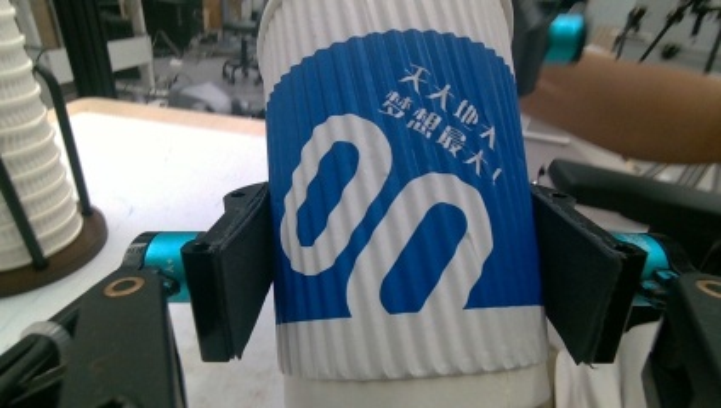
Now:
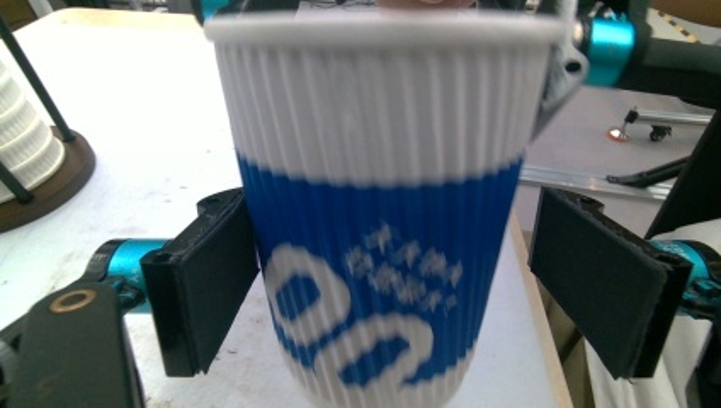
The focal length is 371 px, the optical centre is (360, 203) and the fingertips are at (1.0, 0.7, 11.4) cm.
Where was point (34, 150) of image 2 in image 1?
[60, 221]
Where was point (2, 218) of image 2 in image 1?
[15, 282]
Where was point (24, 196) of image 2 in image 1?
[40, 262]
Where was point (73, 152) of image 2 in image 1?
[90, 225]
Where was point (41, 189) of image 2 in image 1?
[57, 257]
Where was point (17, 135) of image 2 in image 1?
[51, 207]
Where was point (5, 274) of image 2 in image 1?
[6, 338]
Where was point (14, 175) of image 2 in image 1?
[38, 242]
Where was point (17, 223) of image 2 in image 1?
[27, 288]
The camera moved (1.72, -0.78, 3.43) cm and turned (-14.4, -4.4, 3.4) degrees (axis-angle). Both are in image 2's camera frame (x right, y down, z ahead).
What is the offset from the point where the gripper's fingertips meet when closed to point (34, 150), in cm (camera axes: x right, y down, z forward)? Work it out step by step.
Same point in image 1: (60, 221)
Lens distortion: small
Without the rotation = (60, 221) rotated by (14.4, 4.4, -3.4) degrees = (100, 145)
Disparity in x = 100 - 34 = 66 px
Pixels from centre = 100 - 360 = -260 px
Depth = (focal length * move right - pixels from centre * move ahead) / disparity = (371 * 1.72 - (-260) * 3.43) / 66 = (638.12 - (-891.8)) / 66 = 1529.92 / 66 = 23.2 cm
Right of the camera ≈ -20.7 cm
Down from the camera ≈ -3.4 cm
From the fingertips = (right, down, depth) - fingertips = (-20.7, -3.4, 23.2) - (1.0, 0.7, 11.4) = (-21.7, -4.1, 11.8) cm
Would the fingertips close on that exact spot? no
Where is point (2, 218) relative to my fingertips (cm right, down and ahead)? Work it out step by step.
Same point in image 1: (15, 282)
Lens distortion: small
Without the rotation = (15, 282) rotated by (14.4, 4.4, -3.4) degrees = (75, 203)
Disparity in x = 75 - 2 = 73 px
Pixels from centre = 75 - 360 = -285 px
Depth = (focal length * move right - pixels from centre * move ahead) / disparity = (371 * 1.72 - (-285) * 3.43) / 73 = (638.12 - (-977.55)) / 73 = 1615.67 / 73 = 22.1 cm
Right of the camera ≈ -21.6 cm
Down from the camera ≈ 0.9 cm
From the fingertips = (right, down, depth) - fingertips = (-21.6, 0.9, 22.1) - (1.0, 0.7, 11.4) = (-22.6, 0.2, 10.7) cm
Would the fingertips close on that exact spot? no
